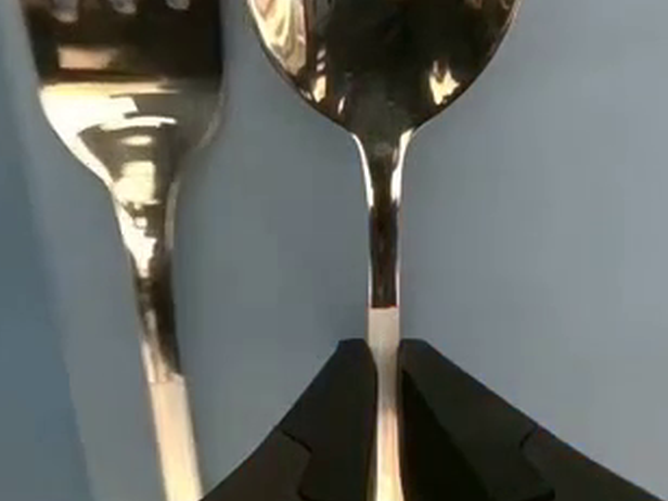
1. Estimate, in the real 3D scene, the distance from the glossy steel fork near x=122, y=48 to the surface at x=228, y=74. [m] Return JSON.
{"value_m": 0.014}
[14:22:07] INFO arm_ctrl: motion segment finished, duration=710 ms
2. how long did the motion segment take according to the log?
the motion segment took 710 ms.
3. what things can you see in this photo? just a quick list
a fork, a spoon, black gripper fingers, a blue-grey surface
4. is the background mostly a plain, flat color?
yes, it's mostly plain and flat in color.
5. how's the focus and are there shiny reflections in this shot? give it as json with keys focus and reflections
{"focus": "a bit soft", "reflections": true}
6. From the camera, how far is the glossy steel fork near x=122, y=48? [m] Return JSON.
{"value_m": 0.087}
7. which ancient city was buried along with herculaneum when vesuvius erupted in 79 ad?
pompeii was buried in that eruption.
